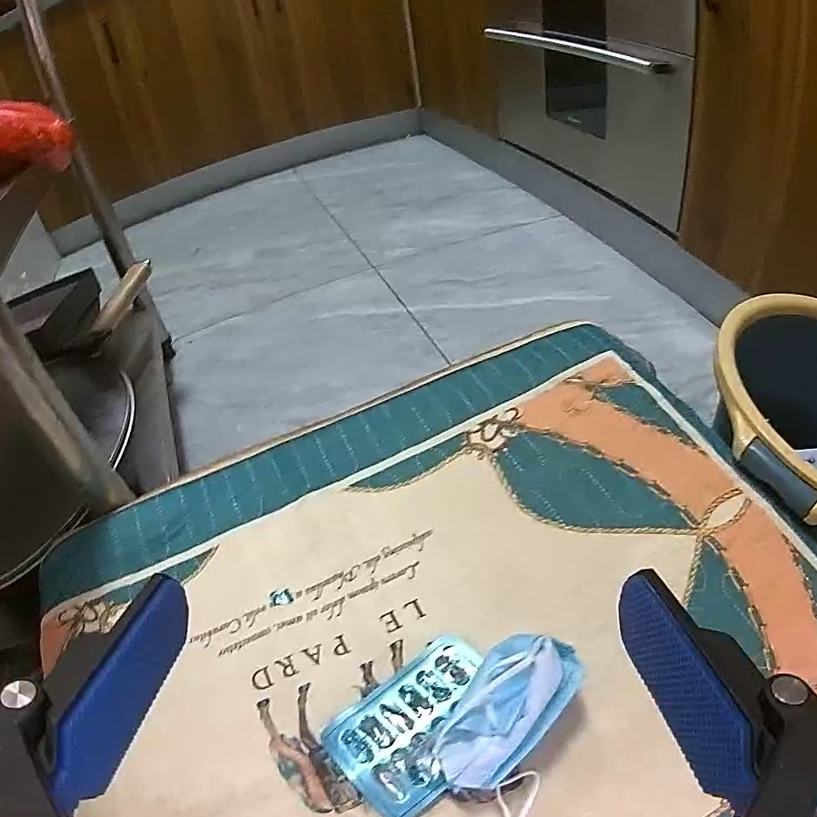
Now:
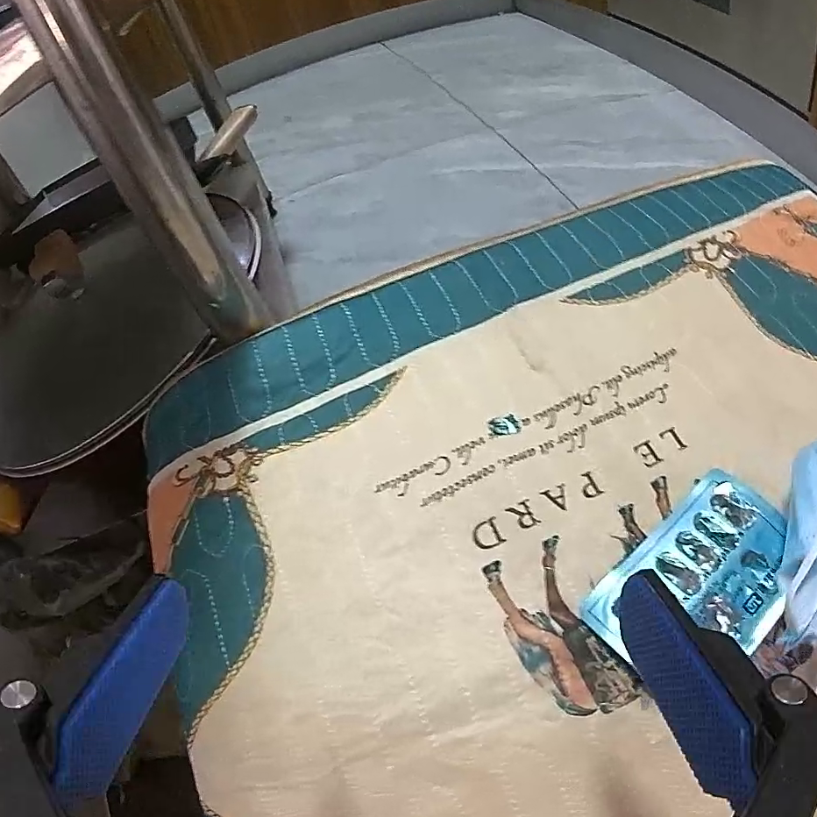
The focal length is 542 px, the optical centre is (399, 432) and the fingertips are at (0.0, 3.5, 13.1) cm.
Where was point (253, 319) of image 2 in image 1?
[114, 497]
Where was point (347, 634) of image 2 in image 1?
[165, 743]
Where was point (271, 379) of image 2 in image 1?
[124, 549]
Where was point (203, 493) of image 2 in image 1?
[76, 633]
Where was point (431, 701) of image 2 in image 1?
[218, 795]
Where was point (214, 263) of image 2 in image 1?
[80, 457]
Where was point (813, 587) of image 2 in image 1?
[462, 752]
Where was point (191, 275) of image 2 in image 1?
[63, 466]
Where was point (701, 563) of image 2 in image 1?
[416, 710]
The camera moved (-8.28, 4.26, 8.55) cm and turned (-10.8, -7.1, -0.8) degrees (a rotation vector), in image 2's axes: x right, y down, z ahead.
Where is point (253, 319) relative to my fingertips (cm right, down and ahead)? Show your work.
Match in image 1: (114, 497)
Lens distortion: too large to triangulate
Depth ~ 31.7 cm
Right of the camera ~ -8.9 cm
Down from the camera ~ -6.9 cm
Offset = (right, down, depth) - fingertips = (-8.9, -6.9, 31.7) - (0.0, 3.5, 13.1) = (-8.9, -10.4, 18.6) cm
Between the fingers? no
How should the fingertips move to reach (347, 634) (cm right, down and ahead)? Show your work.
Match in image 1: (165, 743)
Lens distortion: too large to triangulate
Depth ~ 21.7 cm
Right of the camera ~ -2.2 cm
Down from the camera ~ 8.5 cm
Offset = (right, down, depth) - fingertips = (-2.2, 8.5, 21.7) - (0.0, 3.5, 13.1) = (-2.2, 5.0, 8.6) cm
Between the fingers? no
